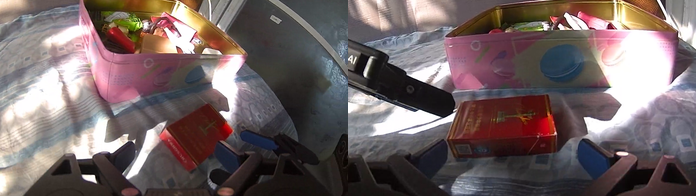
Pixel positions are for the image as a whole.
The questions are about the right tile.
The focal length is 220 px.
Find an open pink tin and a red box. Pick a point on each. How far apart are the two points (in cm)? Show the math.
Open pink tin: pixel (561, 65), depth ≈ 24.5 cm
Red box: pixel (502, 132), depth ≈ 17.2 cm
Difference in the image plane ≈ 8.8 cm
Depth difference = 24.5 - 17.2 = 7.3 cm
Total distance = sqrt(difference in the image plane^2 + depth difference^2) = sqrt(8.8^2 + 7.3^2) = 11.4 cm
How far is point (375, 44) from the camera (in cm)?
60.8
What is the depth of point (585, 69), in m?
0.24
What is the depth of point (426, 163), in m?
0.10
